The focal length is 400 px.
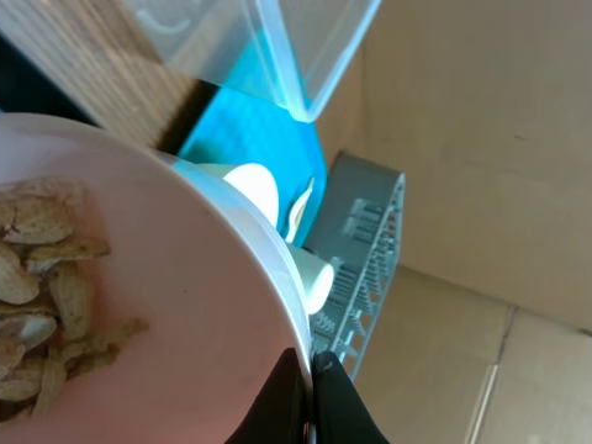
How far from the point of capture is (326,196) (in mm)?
606

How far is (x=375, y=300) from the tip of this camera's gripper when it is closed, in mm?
972

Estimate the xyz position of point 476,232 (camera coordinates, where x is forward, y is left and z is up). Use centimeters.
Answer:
(90.6, -41.5, -2.4)

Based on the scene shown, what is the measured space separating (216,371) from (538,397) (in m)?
1.322

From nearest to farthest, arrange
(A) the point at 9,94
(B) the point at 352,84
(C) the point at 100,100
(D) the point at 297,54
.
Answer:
(A) the point at 9,94 → (C) the point at 100,100 → (D) the point at 297,54 → (B) the point at 352,84

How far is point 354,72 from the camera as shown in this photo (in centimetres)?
57.1

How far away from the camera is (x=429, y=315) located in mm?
1261

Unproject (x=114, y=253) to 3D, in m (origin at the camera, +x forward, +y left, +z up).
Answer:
(0.127, 0.057, -0.010)

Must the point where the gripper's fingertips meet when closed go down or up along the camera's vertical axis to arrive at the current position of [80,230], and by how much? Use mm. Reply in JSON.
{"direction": "up", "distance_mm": 32}

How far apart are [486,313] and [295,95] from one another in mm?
1245

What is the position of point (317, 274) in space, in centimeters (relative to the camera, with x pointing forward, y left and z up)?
(41.0, -2.2, -5.3)

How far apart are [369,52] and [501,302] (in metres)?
0.988

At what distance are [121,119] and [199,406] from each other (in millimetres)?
168

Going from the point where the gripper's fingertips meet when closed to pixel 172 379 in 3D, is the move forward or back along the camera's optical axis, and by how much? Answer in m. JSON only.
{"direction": "forward", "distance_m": 0.036}

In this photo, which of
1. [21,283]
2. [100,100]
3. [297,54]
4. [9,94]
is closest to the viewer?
[21,283]

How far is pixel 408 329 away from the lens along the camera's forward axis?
1257 millimetres

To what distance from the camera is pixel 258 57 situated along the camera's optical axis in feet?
0.614

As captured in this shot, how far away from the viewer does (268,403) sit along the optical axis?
6.5 cm

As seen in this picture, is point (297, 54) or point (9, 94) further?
point (297, 54)

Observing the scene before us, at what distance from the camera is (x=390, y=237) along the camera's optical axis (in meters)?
0.905

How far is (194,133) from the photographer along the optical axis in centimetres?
27.8

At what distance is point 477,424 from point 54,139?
1.338 m

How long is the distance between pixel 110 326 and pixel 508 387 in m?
1.311

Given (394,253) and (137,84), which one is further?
(394,253)

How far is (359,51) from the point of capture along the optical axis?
1.841 feet

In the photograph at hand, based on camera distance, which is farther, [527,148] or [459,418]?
[459,418]

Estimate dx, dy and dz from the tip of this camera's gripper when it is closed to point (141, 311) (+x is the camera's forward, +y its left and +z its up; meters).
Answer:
(0.037, 0.052, 0.005)
